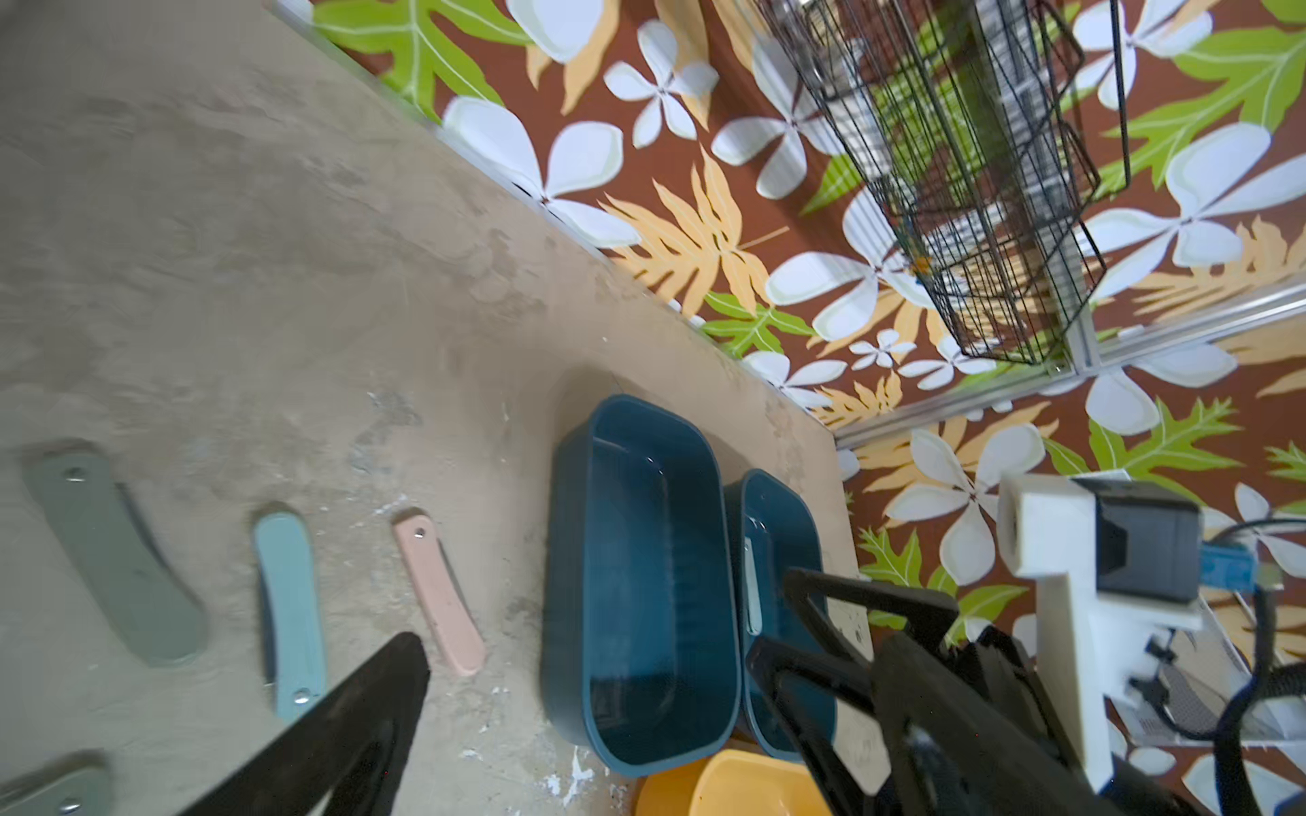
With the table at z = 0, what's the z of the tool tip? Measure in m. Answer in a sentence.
To bring its tips level with the table, the hand must descend 0.239 meters.
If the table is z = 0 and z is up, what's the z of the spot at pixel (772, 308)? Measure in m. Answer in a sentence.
The spot at pixel (772, 308) is 0.081 meters above the table.
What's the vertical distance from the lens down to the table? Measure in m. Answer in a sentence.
The lens's height over the table is 0.315 meters.
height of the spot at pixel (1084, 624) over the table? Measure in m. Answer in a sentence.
Measured up from the table, the spot at pixel (1084, 624) is at 0.302 meters.
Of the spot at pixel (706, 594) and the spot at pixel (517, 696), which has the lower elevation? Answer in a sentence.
Of the spot at pixel (706, 594) and the spot at pixel (517, 696), the spot at pixel (517, 696) is lower.
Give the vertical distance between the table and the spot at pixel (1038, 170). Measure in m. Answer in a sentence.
The spot at pixel (1038, 170) is 0.378 meters above the table.
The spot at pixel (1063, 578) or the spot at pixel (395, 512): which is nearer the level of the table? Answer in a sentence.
The one that's lower is the spot at pixel (395, 512).
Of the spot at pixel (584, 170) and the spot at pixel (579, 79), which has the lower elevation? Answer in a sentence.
Of the spot at pixel (584, 170) and the spot at pixel (579, 79), the spot at pixel (584, 170) is lower.
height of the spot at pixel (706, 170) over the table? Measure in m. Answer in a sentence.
Relative to the table, the height of the spot at pixel (706, 170) is 0.137 meters.
